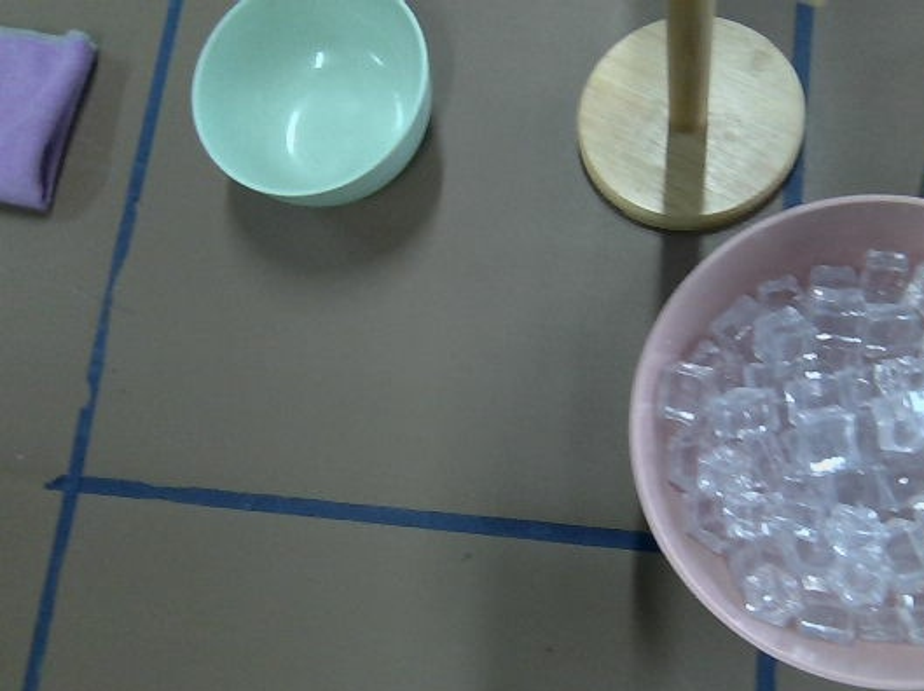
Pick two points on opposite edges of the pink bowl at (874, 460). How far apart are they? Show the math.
Physical size ≈ 20.7 cm
Edge pixels: (874, 196), (874, 686)
Size in the image = 686 − 196 = 490 px
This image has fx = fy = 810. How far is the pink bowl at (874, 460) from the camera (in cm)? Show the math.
Distance = focal length × physical size / size in the image = 810 × 20.7 / 490 = 34.2 cm
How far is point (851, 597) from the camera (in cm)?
35.4
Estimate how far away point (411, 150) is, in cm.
45.8
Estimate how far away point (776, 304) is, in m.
0.382
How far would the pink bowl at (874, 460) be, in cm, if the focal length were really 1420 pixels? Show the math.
Distance = focal length × physical size / size in the image = 1420 × 20.7 / 490 = 60.0 cm
